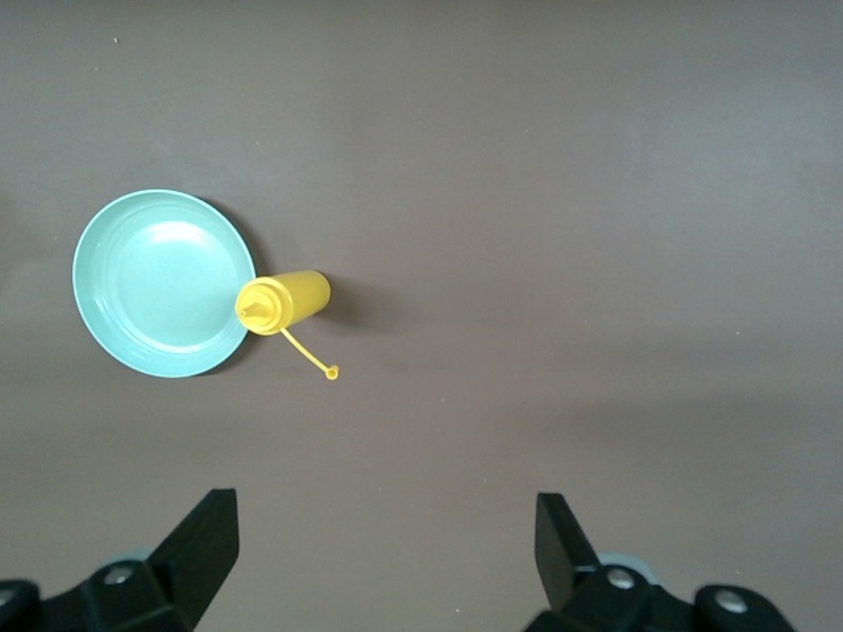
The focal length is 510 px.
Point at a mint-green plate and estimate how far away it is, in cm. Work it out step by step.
Location: (162, 263)
Endpoints: (147, 373), (176, 192)
Size in the image = √((176 − 147)² + (373 − 192)²) = 183 px
Physical size ≈ 19.8 cm
Depth = focal length × physical size ÷ size in the image = 510 × 19.8 ÷ 183 = 55.2 cm
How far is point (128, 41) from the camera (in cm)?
52.0
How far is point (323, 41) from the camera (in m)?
0.51
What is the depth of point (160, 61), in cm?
52.2
